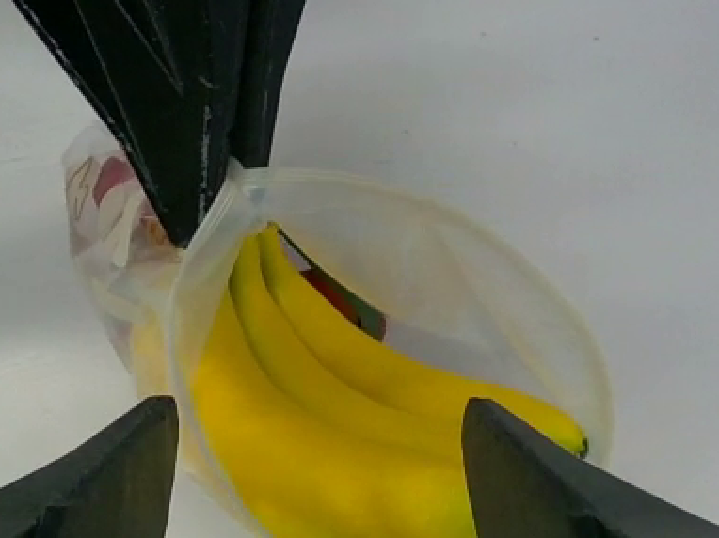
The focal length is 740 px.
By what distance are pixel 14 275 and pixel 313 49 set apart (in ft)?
0.84

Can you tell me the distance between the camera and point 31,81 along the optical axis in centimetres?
48.5

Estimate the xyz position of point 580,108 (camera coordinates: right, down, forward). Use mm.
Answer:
(164, -119, 565)

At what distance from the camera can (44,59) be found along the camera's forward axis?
491 mm

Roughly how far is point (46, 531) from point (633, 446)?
472 mm

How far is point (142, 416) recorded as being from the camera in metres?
0.13

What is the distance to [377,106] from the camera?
1.742ft

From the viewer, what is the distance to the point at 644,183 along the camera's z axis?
55.5cm

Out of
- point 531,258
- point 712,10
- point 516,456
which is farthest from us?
point 712,10

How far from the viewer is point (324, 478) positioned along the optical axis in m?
0.23

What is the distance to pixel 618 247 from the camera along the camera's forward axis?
53.4 cm

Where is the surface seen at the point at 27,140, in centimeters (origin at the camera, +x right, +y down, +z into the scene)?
(-21.5, -8.3, 47.2)

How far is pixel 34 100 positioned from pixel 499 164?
0.32m

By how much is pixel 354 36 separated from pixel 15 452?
36.2 centimetres

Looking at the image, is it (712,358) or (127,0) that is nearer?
(127,0)

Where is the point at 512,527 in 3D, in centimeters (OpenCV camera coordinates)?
(2.3, 3.9, 11.0)

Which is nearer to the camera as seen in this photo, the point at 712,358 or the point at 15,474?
the point at 15,474

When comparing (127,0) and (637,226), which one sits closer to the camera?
(127,0)

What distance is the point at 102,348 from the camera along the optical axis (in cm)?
44.0

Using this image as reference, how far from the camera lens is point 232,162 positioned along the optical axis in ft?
0.59

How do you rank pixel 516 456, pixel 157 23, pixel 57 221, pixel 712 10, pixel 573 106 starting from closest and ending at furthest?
pixel 516 456
pixel 157 23
pixel 57 221
pixel 573 106
pixel 712 10

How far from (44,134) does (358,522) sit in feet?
1.19

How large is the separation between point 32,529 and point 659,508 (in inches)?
2.91
